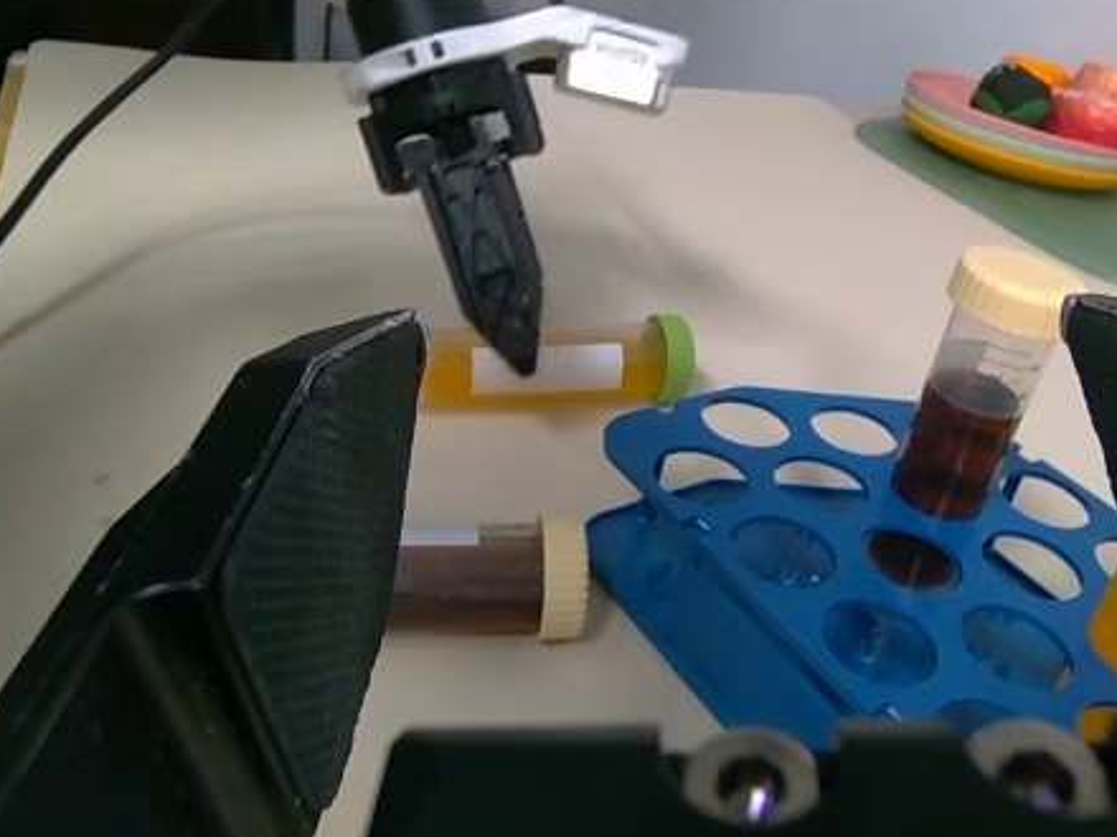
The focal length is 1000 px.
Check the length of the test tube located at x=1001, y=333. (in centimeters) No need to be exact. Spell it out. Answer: eight centimetres
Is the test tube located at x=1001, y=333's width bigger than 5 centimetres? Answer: no
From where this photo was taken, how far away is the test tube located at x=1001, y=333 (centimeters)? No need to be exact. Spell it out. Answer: twenty-five centimetres
